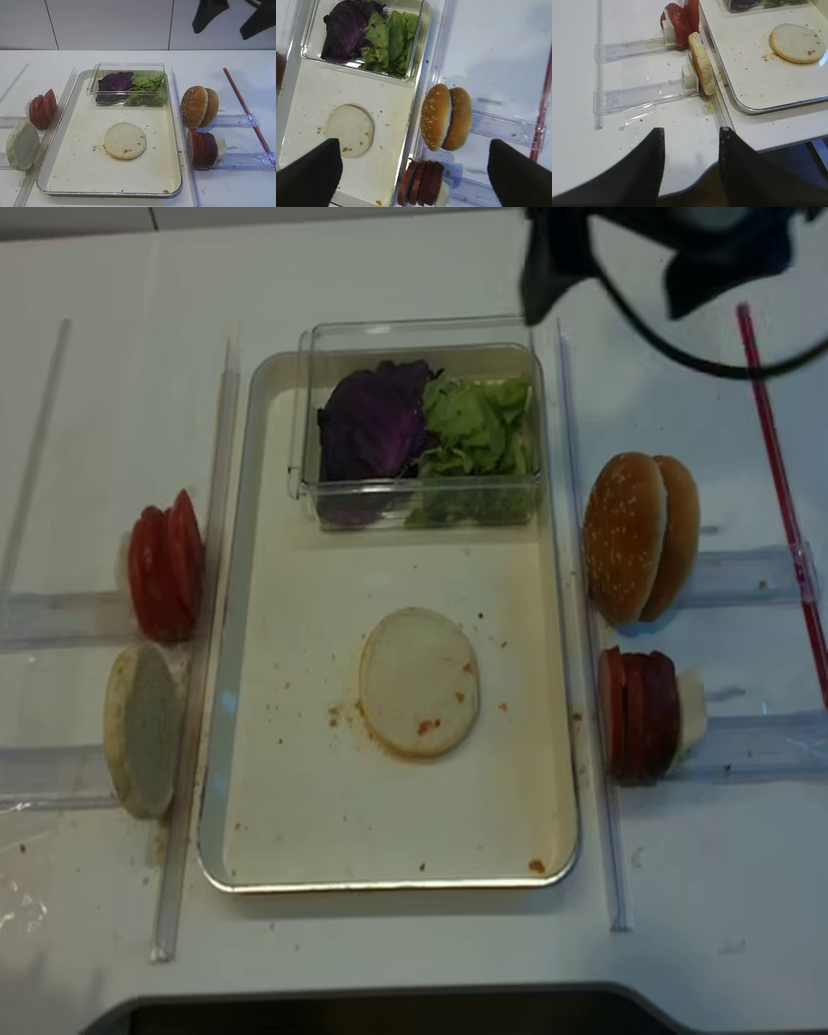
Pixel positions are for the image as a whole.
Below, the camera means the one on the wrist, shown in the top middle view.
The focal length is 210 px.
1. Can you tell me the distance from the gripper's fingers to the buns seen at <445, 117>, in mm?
141
